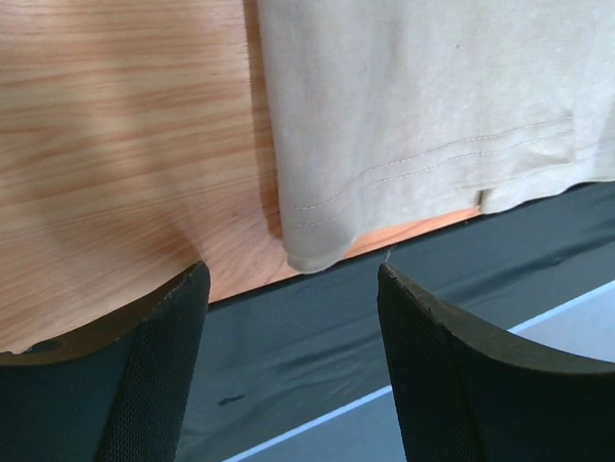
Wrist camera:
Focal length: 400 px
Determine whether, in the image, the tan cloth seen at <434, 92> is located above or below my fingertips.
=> Above.
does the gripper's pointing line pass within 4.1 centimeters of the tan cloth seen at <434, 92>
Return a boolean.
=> False
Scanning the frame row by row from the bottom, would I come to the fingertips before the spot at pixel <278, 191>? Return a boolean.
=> True.
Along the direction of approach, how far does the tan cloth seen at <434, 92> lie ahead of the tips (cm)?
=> About 5.2 centimeters.
